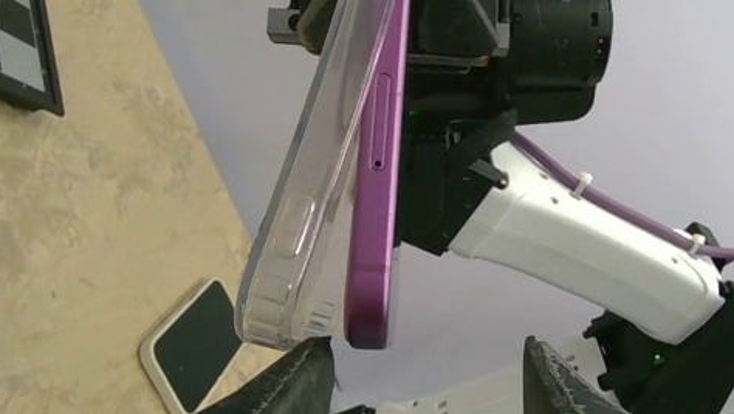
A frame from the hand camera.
L/R offset to the translucent phone case at <293, 282>: 0.9 inches to the left
